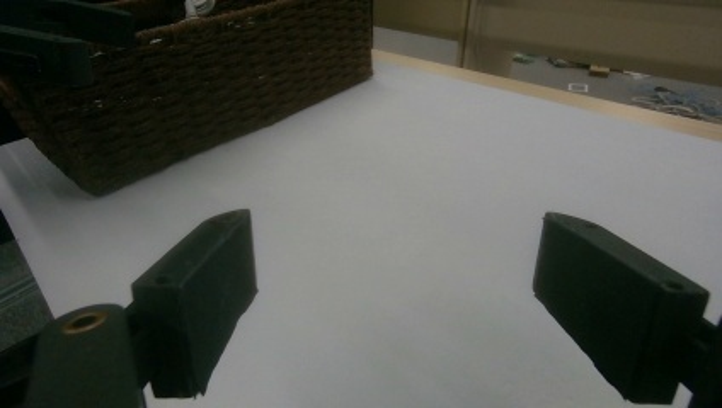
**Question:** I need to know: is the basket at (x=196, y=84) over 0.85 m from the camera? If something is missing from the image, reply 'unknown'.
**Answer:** nope

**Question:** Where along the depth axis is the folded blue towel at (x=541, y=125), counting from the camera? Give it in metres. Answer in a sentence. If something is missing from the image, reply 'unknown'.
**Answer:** unknown

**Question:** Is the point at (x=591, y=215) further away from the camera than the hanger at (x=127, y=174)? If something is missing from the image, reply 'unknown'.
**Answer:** unknown

